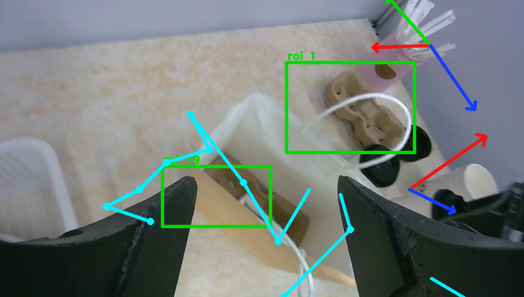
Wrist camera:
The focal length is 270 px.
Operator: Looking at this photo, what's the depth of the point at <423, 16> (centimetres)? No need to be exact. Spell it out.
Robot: sixty centimetres
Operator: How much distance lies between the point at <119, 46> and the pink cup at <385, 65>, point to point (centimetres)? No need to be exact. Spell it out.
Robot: sixty-one centimetres
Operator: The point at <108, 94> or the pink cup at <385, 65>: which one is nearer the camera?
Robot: the point at <108, 94>
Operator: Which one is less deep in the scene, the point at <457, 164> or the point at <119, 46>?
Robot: the point at <119, 46>
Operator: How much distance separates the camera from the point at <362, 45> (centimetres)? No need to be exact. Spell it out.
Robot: eighty centimetres
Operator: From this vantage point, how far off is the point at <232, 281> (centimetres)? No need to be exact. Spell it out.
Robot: forty-nine centimetres
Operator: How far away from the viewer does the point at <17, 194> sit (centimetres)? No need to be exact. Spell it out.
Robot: forty-three centimetres
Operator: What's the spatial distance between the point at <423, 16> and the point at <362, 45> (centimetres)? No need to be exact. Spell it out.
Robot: twenty-one centimetres
